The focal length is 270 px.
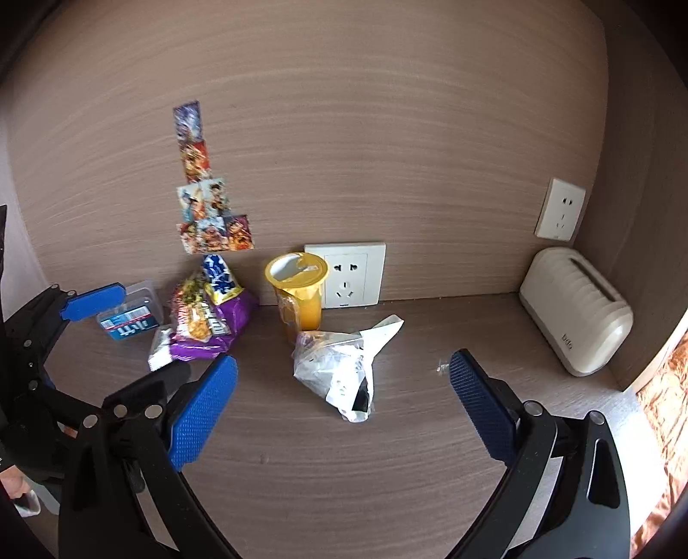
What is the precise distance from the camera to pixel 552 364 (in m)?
0.238

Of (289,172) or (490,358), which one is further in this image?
(490,358)

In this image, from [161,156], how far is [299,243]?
0.580 feet

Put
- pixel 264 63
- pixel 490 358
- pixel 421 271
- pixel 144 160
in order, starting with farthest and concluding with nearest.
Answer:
pixel 421 271 → pixel 490 358 → pixel 144 160 → pixel 264 63

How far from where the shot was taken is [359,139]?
0.211 metres

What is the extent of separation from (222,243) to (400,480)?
0.927 ft

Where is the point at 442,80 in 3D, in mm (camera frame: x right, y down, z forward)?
(90, -183, 175)

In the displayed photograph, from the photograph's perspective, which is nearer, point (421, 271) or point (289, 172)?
point (289, 172)

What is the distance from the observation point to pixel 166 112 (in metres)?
0.166

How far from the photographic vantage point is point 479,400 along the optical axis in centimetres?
8.1

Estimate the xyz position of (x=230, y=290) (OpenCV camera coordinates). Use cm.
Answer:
(-11.6, 0.9, 25.5)

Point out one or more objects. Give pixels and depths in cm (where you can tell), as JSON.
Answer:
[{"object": "crumpled clear plastic bag", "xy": [340, 370]}, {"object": "yellow cup", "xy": [299, 293], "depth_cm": 21.2}, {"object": "desk", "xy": [387, 473], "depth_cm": 16.7}]

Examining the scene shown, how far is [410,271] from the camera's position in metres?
0.306

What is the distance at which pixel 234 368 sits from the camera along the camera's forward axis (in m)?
0.106

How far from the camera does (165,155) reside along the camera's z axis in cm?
19.3

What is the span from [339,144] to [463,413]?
0.889 ft

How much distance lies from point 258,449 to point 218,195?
0.235 metres

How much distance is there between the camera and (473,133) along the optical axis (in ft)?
0.679
